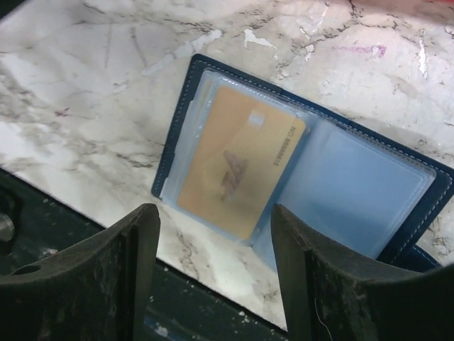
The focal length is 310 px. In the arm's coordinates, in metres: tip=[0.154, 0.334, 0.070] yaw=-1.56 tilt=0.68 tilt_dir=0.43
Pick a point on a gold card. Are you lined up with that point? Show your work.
Gold card: at (237, 170)
Going straight down, the gripper lands at: (239, 184)
Gap right in the picture: about -0.001 m
Gap up in the picture: about 0.009 m
Picture right, in the arm's axes = (cos(yaw), sin(yaw)) = (cos(-1.56), sin(-1.56)) = (0.011, -1.000)
Picture up, in the arm's axes = (-sin(yaw), cos(yaw)) = (1.000, 0.011)
Move = gap right * picture right + gap up * picture up = -0.001 * (0.011, -1.000) + 0.009 * (1.000, 0.011) = (0.009, 0.001) m
Target = tip + move = (0.154, 0.334) + (0.009, 0.001) = (0.163, 0.335) m
Distance to move = sqrt(0.009^2 + 0.001^2) = 0.009 m
Lined up (within 0.02 m)? 0.009 < 0.02, so yes
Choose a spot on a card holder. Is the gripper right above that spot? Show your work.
Card holder: at (362, 191)
Going straight down, the gripper lands at: (239, 184)
Gap right in the picture: about 0.069 m
Gap up in the picture: about 0.004 m
Picture right, in the arm's axes = (cos(yaw), sin(yaw)) = (cos(-1.56), sin(-1.56)) = (0.011, -1.000)
Picture up, in the arm's axes = (-sin(yaw), cos(yaw)) = (1.000, 0.011)
Move = gap right * picture right + gap up * picture up = 0.069 * (0.011, -1.000) + 0.004 * (1.000, 0.011) = (0.005, -0.069) m
Target = tip + move = (0.154, 0.334) + (0.005, -0.069) = (0.159, 0.265) m
Distance to move = sqrt(0.005^2 + (-0.069)^2) = 0.069 m
Lined up (within 0.02 m)? 0.069 >= 0.02, so no
